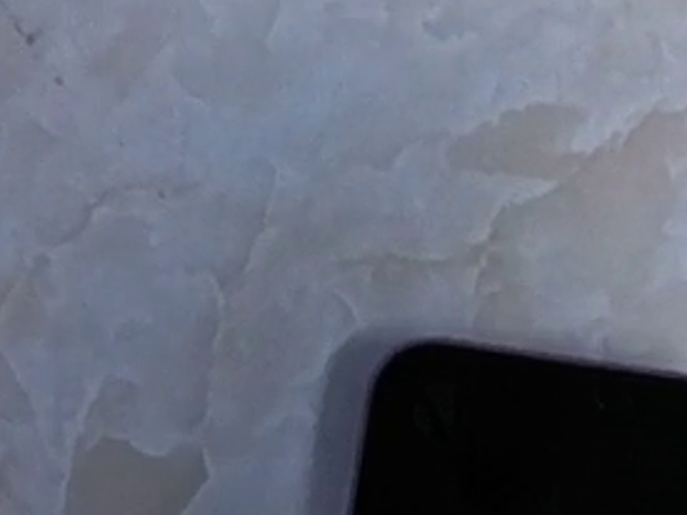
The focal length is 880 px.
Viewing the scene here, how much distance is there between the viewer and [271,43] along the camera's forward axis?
191mm

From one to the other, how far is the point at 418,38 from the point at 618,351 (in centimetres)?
7.8

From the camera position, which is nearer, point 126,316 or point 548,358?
point 548,358

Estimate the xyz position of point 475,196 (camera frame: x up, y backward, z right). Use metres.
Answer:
(0.012, -0.177, 0.027)

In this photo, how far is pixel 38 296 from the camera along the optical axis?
0.188 m

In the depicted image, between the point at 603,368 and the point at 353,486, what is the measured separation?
0.052 metres

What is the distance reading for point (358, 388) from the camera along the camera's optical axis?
6.80 inches

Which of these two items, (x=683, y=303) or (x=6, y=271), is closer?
(x=683, y=303)

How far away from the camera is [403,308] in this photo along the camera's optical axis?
6.87 inches

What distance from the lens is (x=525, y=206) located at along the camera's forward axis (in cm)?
17.5

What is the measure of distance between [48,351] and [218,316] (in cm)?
4.0

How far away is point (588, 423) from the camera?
156 millimetres

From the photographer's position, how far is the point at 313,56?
7.44 inches

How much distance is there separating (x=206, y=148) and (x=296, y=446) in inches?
2.58

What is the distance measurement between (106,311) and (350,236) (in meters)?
0.055

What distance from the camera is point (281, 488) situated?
17.1 cm

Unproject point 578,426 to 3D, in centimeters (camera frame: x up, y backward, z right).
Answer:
(-3.1, -15.6, 4.3)

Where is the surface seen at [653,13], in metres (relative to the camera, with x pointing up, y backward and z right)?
(0.054, -0.180, 0.066)

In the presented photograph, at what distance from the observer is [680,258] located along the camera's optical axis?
6.61 inches

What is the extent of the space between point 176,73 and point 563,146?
0.282ft
